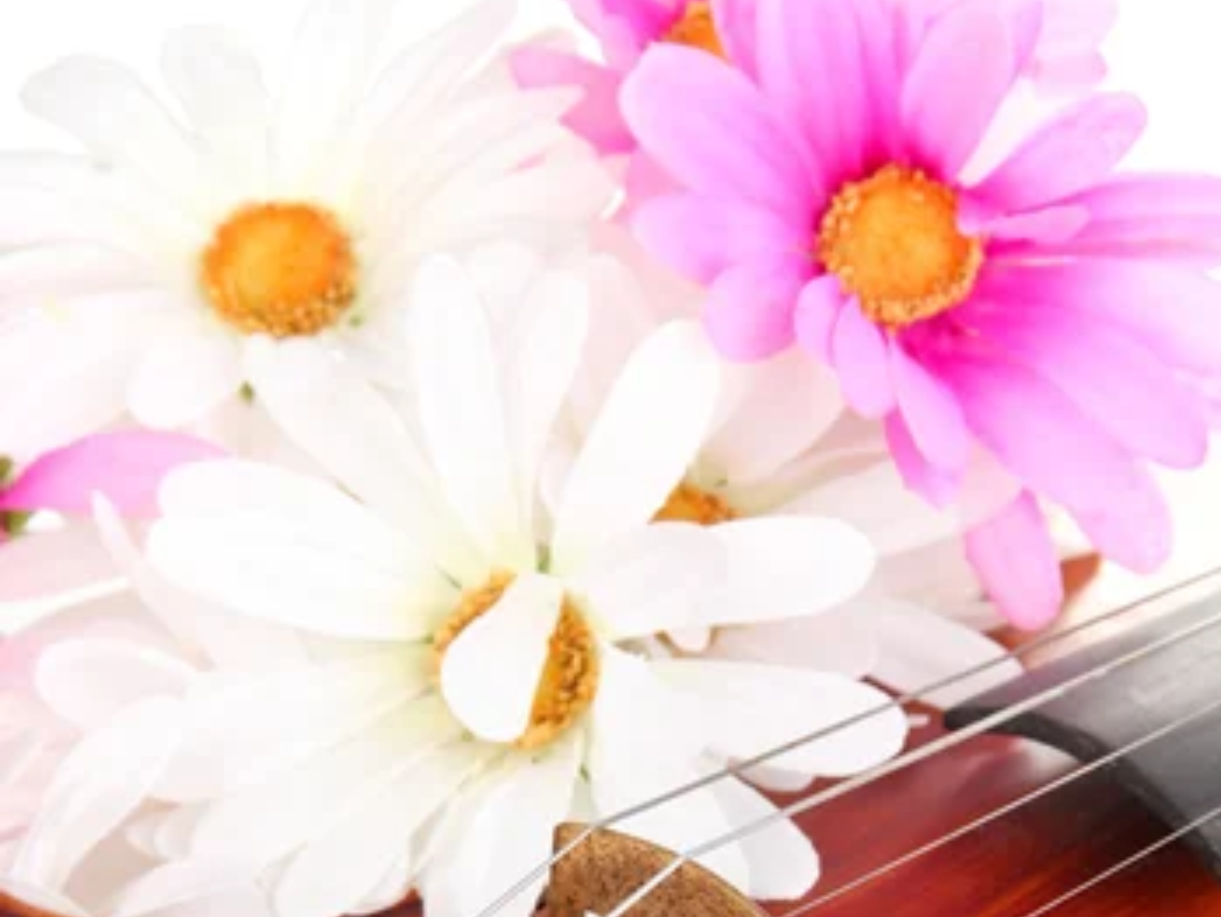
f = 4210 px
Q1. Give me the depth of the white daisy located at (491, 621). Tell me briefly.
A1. It's about 0.395 m away.

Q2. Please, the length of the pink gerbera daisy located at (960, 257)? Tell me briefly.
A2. Probably 0.067 m.

